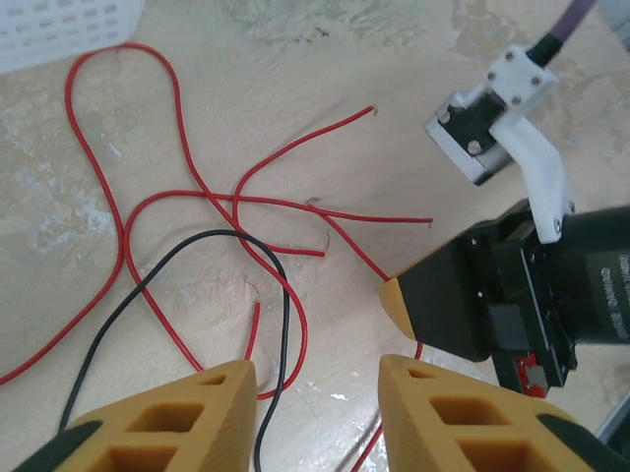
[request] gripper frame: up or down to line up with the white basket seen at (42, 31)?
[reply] Up
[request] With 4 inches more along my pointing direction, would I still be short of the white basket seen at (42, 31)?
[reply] Yes
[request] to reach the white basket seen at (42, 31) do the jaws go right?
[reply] No
